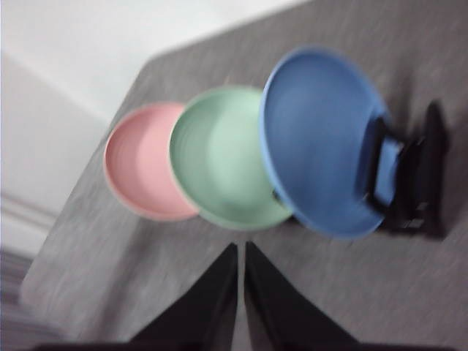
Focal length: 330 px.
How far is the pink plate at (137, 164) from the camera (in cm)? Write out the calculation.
True size ≈ 18.5 cm
Opposite edges: (139, 108), (154, 218)
Size in the image = sqrt((154 - 139)^2 + (218 - 108)^2) = 111 px
Distance = focal length * true size / size in the image = 330 * 18.5 / 111 = 55.0 cm
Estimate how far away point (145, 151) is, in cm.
55.6
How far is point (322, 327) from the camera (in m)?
0.070
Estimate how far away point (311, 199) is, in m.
0.333
